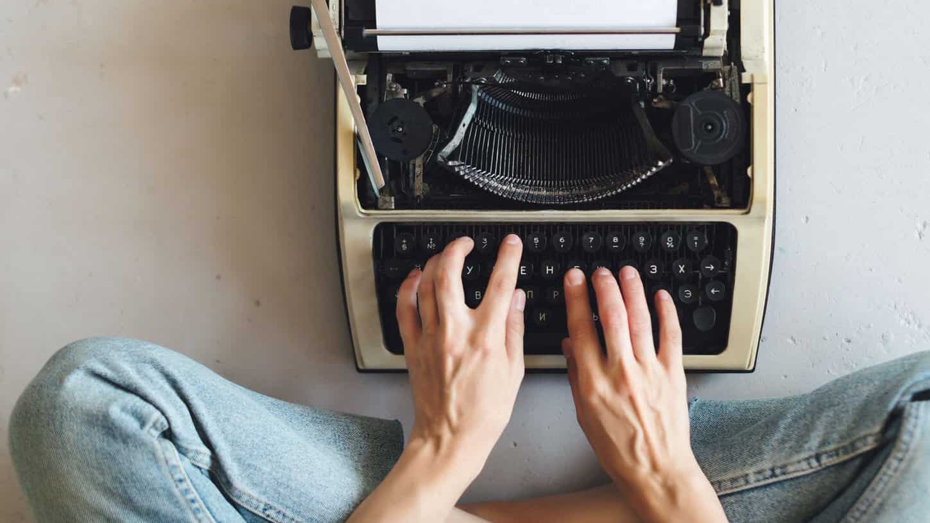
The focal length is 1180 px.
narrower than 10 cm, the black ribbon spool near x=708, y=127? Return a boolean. true
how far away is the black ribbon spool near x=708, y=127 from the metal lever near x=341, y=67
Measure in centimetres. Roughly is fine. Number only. 25
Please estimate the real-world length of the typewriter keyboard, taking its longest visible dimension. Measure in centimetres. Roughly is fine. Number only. 26
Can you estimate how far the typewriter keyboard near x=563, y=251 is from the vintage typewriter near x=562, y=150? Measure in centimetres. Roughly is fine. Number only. 7
